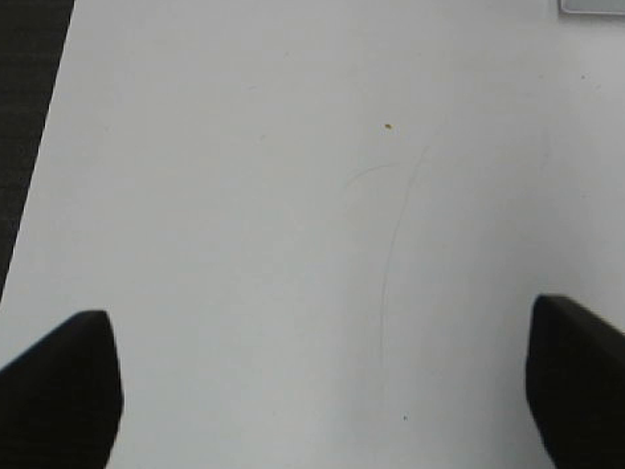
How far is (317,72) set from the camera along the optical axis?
45.1 cm

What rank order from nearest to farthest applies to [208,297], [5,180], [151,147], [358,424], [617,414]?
[617,414] < [358,424] < [208,297] < [151,147] < [5,180]

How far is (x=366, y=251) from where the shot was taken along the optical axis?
1.356 ft

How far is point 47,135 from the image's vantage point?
47.1cm

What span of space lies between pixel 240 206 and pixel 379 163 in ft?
0.316

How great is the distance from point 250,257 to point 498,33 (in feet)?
0.739

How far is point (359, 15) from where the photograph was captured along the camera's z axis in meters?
0.458

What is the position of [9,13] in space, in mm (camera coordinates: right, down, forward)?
(-655, -478, 1417)

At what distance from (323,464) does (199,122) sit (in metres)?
0.237

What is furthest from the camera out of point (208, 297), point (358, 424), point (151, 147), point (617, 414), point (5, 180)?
point (5, 180)

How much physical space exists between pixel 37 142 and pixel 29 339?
3.270 ft

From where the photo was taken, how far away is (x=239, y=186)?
43.8 centimetres

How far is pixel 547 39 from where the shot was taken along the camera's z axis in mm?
432

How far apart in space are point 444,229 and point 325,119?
11.0cm

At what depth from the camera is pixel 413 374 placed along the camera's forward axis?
15.35 inches

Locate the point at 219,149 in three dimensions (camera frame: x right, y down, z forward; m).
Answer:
(-0.064, -0.059, 0.447)

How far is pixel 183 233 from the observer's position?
435mm

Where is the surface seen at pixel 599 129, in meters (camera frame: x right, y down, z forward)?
(0.182, -0.067, 0.411)

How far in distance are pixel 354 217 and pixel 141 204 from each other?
145 millimetres

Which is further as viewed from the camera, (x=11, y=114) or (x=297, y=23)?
(x=11, y=114)

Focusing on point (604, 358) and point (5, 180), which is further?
point (5, 180)

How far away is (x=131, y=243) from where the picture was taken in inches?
17.26
